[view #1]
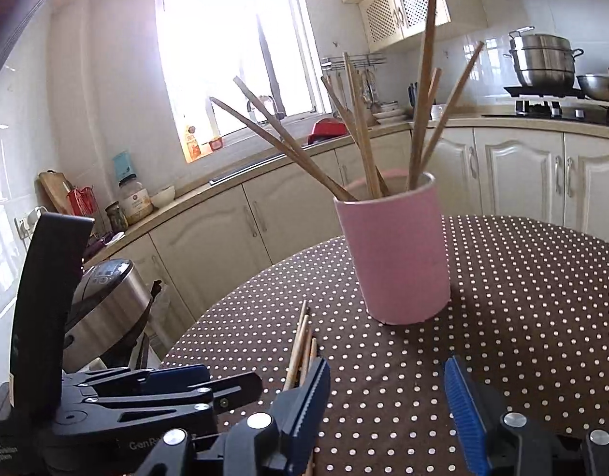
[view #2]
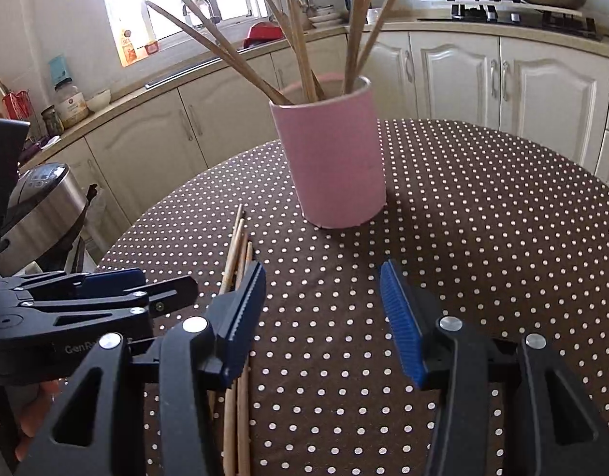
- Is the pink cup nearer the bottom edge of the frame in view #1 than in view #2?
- yes
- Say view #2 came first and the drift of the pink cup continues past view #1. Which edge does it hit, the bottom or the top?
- the bottom
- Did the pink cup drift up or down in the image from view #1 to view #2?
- up
